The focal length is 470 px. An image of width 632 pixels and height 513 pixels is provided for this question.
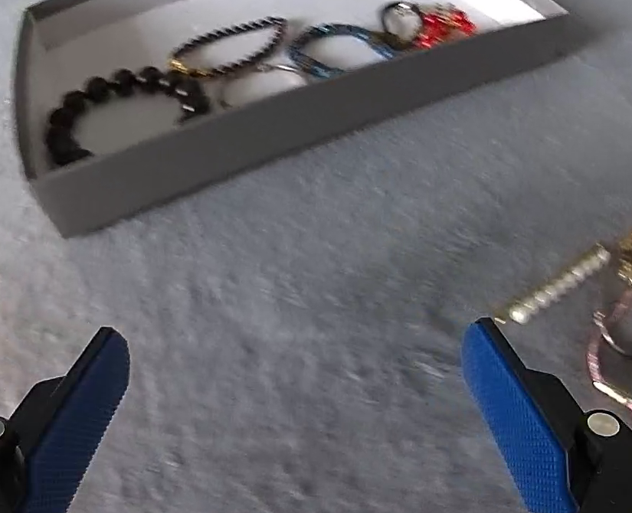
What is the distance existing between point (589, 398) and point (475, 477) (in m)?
0.049

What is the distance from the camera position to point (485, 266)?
168mm

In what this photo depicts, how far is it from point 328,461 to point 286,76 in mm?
185

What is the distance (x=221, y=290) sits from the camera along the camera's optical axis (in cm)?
16.4

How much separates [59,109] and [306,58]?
13.2cm

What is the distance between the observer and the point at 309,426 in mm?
138

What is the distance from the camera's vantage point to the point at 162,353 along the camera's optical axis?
151 mm

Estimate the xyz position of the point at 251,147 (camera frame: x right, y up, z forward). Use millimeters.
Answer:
(-26, 44, 185)

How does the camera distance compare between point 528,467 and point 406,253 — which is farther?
point 406,253

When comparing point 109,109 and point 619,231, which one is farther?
point 109,109

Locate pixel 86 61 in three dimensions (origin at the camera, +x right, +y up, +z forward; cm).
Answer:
(-14.2, 11.8, 24.9)

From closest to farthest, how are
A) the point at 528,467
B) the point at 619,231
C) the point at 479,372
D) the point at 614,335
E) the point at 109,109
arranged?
1. the point at 528,467
2. the point at 479,372
3. the point at 614,335
4. the point at 619,231
5. the point at 109,109

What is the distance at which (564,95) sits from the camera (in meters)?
0.229

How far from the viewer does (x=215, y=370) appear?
148mm

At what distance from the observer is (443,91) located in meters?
0.218

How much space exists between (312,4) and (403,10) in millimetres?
61

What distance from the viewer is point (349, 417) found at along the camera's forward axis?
13.9 centimetres

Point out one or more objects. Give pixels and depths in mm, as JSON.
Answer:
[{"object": "bed", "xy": [221, 297], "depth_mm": 163}]
